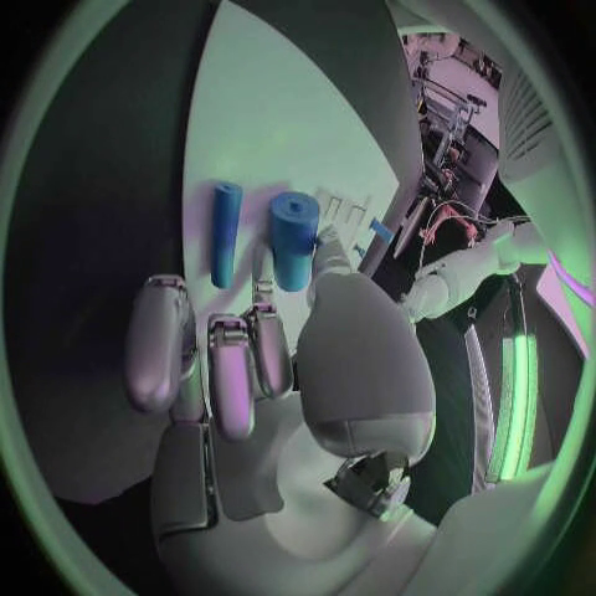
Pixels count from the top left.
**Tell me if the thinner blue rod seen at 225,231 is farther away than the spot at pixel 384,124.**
no

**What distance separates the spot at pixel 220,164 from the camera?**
~6.9 centimeters

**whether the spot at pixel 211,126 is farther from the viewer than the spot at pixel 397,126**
no

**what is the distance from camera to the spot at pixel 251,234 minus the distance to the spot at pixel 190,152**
~5.5 centimeters

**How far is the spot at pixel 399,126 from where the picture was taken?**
~16.9 centimeters

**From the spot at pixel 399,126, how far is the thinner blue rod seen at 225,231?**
~27.3 centimeters

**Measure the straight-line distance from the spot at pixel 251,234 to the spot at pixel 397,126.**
~24.7 centimeters

